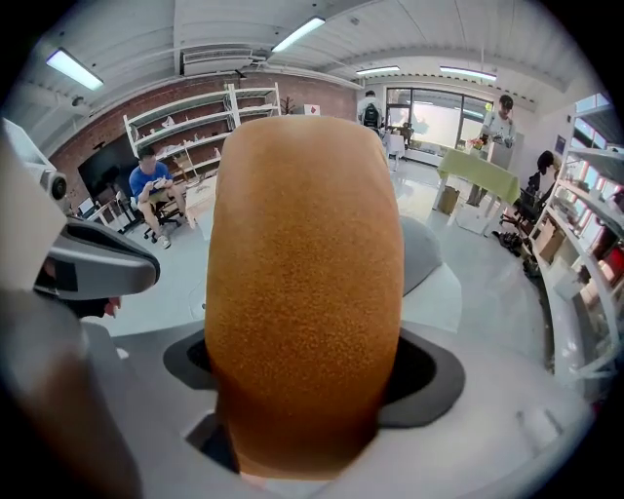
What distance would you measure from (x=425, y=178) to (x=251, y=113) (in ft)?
13.800

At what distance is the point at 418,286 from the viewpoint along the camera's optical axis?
1.469 feet

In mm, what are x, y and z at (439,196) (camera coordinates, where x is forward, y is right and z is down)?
(1408, 1580, -597)

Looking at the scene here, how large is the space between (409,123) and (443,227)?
14.236ft

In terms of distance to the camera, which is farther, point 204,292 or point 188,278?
point 188,278

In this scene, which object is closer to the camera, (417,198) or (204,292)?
(204,292)

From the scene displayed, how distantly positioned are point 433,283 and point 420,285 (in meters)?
0.045

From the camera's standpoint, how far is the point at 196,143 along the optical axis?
6.548 ft

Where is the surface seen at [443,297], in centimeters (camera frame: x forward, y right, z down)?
(37.6, 44.5, 17.6)

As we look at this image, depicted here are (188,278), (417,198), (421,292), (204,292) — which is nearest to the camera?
(421,292)

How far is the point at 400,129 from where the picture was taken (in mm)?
3632

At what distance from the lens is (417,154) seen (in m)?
3.833

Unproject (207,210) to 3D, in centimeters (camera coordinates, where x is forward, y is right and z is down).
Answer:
(106.5, -85.7, -29.3)

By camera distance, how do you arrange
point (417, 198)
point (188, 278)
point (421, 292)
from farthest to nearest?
point (417, 198) → point (188, 278) → point (421, 292)

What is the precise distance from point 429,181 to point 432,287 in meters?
3.210

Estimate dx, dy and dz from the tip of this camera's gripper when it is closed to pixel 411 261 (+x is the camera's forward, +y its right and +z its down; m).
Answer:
(0.343, 0.361, 0.004)

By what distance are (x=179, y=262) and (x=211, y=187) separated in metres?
0.780

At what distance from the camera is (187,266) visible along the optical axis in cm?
107.6

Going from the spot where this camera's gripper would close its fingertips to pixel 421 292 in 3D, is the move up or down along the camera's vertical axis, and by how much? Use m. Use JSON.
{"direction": "down", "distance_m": 0.116}

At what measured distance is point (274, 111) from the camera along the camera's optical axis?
264.6cm

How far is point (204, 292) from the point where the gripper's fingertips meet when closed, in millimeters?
1085

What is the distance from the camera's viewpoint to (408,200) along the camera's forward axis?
1.747 meters

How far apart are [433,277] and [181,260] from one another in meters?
1.814

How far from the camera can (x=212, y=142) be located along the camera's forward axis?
2465 mm

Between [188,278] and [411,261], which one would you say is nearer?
[411,261]

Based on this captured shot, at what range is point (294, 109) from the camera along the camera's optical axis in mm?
2958

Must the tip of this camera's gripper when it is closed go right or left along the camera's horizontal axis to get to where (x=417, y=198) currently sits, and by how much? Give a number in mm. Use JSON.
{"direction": "right", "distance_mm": 1561}
